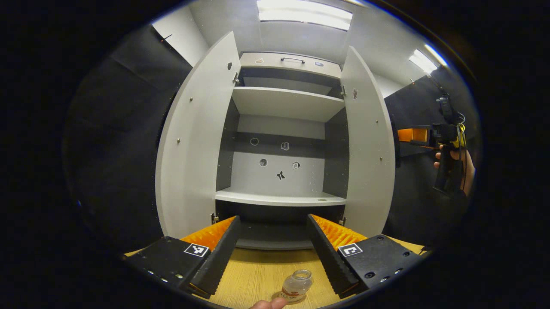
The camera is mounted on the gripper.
Operator: distance camera the surface at (371, 156)
In millimetres, please. Leave out the unit.
Robot: 323
Operator: Is it more than 800 millimetres from the camera to the surface at (209, 219)?
Robot: No.
Operator: If I drew a straight line from the surface at (265, 176) to the surface at (371, 156), how long would it be, in millimetres? Leave out the unit.
Robot: 497
